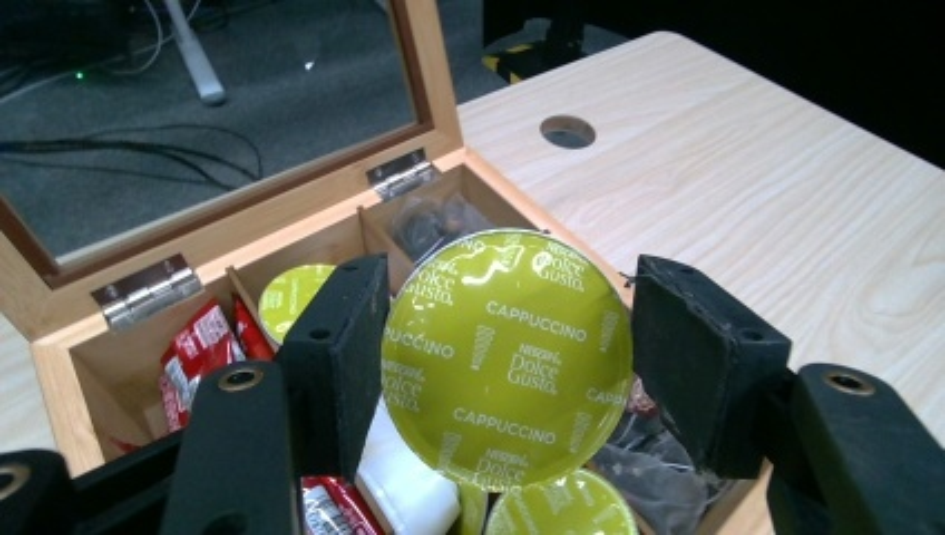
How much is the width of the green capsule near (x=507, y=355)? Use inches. 1.8 in
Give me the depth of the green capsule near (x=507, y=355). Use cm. 8.5 cm
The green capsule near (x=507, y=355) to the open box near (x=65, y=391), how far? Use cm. 19.6 cm
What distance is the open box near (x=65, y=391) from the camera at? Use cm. 18.7 cm
